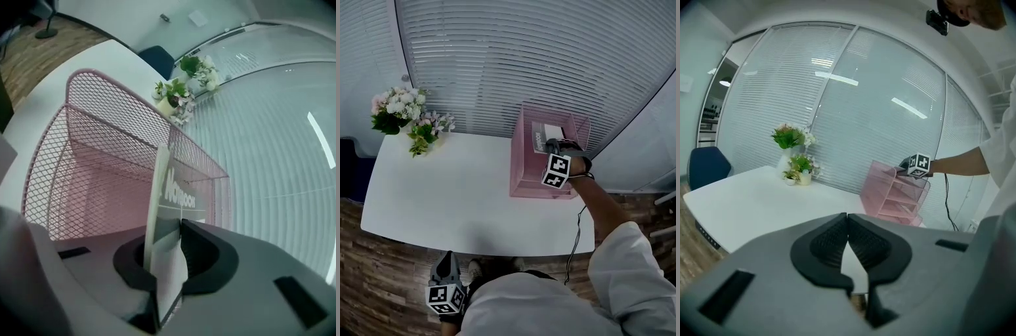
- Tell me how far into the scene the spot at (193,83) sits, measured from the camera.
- 0.421 m
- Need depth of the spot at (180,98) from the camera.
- 0.395 m
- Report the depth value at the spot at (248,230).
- 0.181 m
